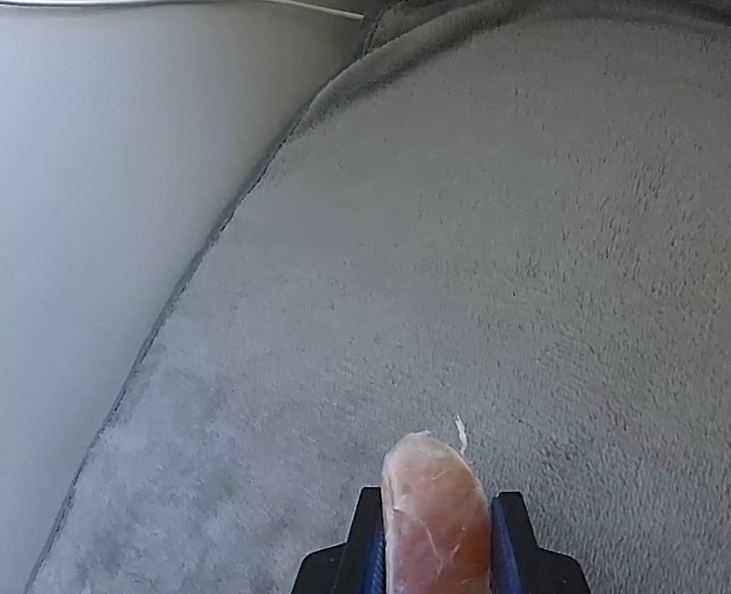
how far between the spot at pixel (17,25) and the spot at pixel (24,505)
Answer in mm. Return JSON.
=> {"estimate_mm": 209}
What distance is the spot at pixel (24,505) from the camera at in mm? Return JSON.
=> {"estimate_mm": 219}
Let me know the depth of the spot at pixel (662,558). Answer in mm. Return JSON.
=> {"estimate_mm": 91}
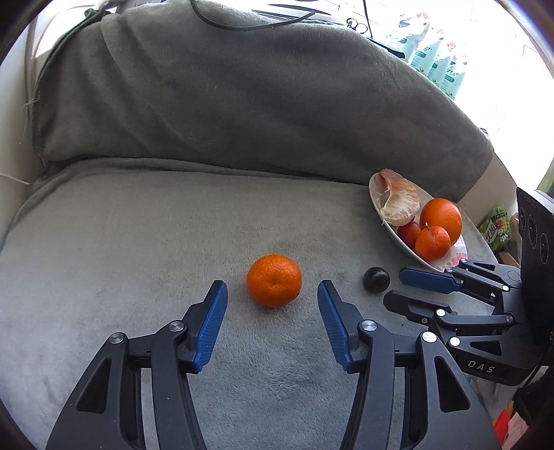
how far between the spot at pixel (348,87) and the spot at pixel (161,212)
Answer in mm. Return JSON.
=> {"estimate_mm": 217}
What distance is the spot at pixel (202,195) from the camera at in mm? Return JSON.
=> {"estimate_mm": 206}
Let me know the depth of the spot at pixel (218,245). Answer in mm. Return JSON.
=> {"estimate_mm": 170}
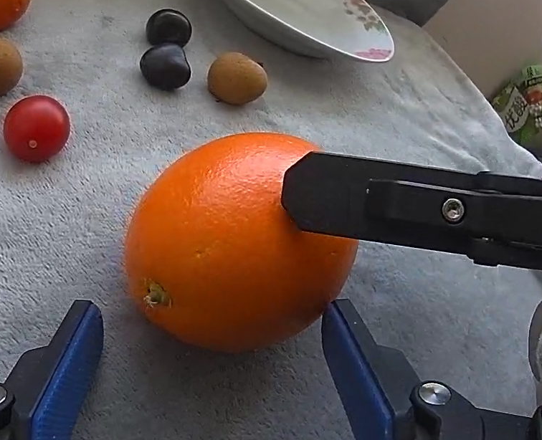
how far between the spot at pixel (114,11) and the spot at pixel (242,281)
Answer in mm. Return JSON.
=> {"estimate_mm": 194}
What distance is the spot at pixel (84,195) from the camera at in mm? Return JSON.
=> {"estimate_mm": 146}
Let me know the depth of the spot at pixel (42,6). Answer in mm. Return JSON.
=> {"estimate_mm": 189}
